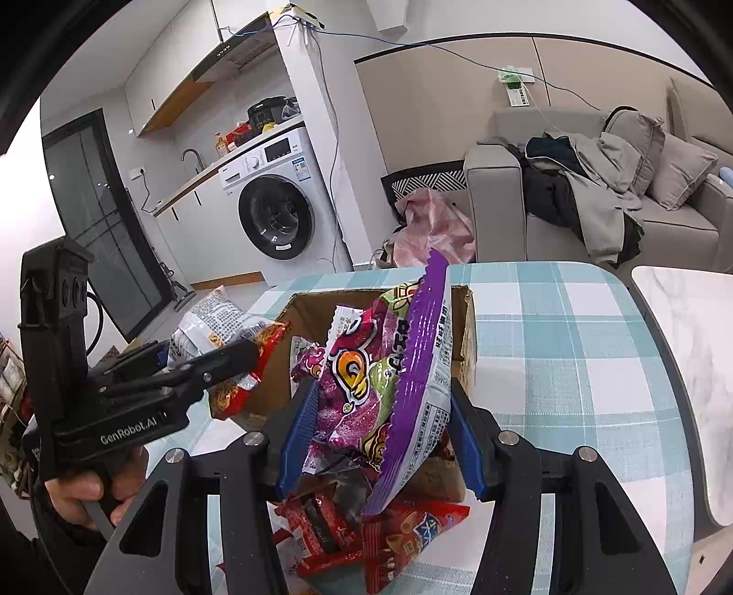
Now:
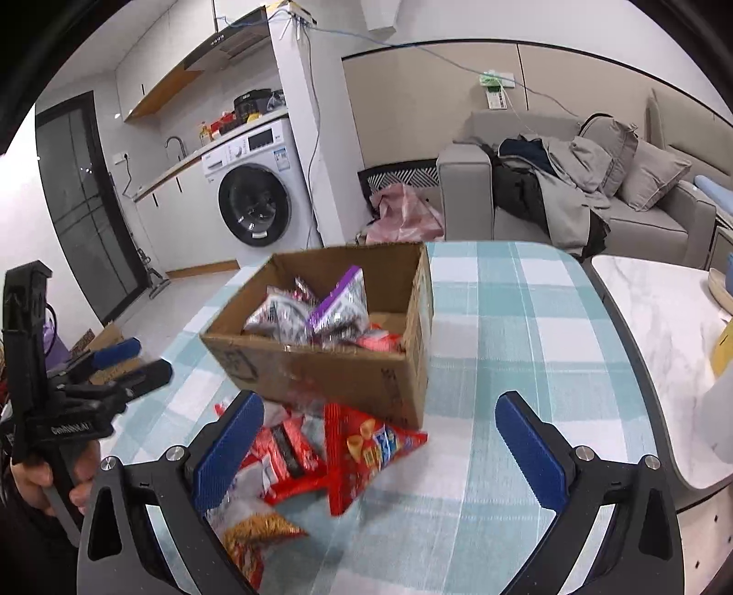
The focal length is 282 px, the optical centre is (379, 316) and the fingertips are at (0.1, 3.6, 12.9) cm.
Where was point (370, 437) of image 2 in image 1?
[411, 531]
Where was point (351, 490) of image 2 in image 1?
[389, 574]
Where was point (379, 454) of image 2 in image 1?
[419, 543]
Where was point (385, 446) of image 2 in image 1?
[426, 534]
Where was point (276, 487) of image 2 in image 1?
[309, 560]
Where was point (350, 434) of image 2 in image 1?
[390, 533]
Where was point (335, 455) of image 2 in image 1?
[373, 549]
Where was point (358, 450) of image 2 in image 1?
[397, 544]
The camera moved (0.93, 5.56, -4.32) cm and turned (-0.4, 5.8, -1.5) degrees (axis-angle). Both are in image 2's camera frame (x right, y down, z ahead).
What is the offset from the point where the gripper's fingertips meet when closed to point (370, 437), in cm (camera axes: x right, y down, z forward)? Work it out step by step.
Same point in image 1: (411, 531)
Lens distortion: too large to triangulate
Depth by eye ≈ 19.7 cm
Right of the camera ≈ -0.6 cm
Down from the camera ≈ 9.1 cm
From the fingertips = (right, down, depth) − fingertips = (-0.6, 9.1, 19.7) − (0.1, 3.6, 12.9) = (-0.7, 5.5, 6.8) cm
Would closing now pinch that exact spot? no
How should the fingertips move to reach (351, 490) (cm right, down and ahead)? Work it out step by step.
Same point in image 1: (389, 574)
Lens distortion: too large to triangulate
Depth by eye ≈ 18.6 cm
Right of the camera ≈ -2.1 cm
Down from the camera ≈ 13.4 cm
From the fingertips = (right, down, depth) − fingertips = (-2.1, 13.4, 18.6) − (0.1, 3.6, 12.9) = (-2.2, 9.8, 5.7) cm
Would closing now pinch that exact spot? no
